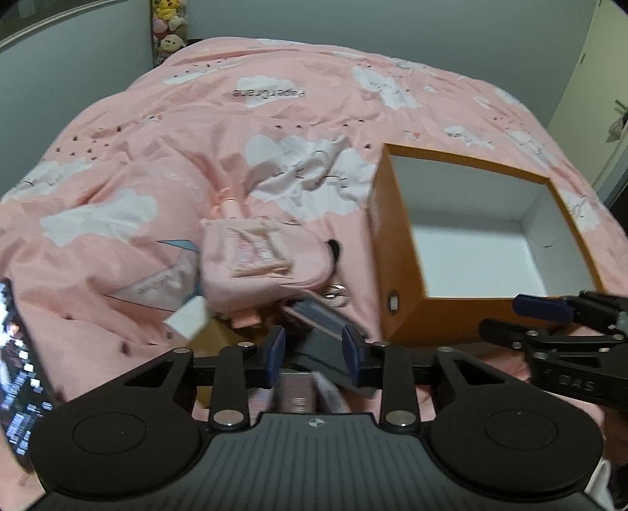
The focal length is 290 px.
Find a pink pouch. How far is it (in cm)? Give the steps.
Pixel: (256, 261)
Edges: (202, 267), (333, 267)
Apparent span = 333 - 202 = 131 px
Physical span ≈ 12.0 cm
Depth = focal length × physical span / apparent span = 290 × 12.0 / 131 = 26.6 cm
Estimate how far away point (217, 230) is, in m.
0.260
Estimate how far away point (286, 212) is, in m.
0.392
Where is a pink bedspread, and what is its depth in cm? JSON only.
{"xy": [289, 125], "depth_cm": 45.6}
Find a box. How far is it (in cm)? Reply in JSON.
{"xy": [465, 233], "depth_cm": 41.2}
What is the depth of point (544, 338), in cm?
13.5
